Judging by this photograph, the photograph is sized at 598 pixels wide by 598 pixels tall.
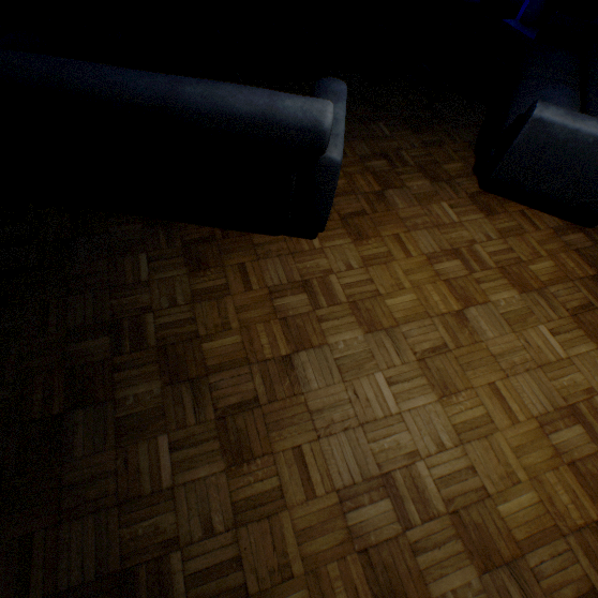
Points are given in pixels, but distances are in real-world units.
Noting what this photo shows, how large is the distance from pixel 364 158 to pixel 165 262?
83.0 inches

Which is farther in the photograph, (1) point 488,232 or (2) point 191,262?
(1) point 488,232

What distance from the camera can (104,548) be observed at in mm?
1510

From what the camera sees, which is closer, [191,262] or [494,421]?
[494,421]

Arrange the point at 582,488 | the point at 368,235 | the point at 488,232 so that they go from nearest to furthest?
the point at 582,488
the point at 368,235
the point at 488,232

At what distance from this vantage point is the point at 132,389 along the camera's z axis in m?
1.87

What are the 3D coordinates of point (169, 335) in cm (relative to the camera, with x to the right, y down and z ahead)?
(-79, 22, 207)

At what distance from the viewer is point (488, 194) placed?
3158 millimetres

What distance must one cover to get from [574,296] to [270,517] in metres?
2.59

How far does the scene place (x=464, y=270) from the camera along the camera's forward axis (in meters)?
2.63

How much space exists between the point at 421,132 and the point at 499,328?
7.57ft

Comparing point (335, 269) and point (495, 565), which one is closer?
point (495, 565)

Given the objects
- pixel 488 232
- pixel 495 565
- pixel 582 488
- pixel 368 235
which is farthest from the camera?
pixel 488 232

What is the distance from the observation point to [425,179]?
10.4 feet

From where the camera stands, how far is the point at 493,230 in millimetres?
2902

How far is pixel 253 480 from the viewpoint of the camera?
172 cm

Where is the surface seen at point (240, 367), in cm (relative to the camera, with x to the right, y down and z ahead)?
(-35, 40, 202)

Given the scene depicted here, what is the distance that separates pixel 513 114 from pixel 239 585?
3.75 metres

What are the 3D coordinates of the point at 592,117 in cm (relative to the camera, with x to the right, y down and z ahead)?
(212, -133, 254)

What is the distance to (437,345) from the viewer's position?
2.26 m

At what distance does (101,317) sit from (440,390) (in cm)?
211

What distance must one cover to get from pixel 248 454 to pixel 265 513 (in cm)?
27

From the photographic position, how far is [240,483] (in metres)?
1.71
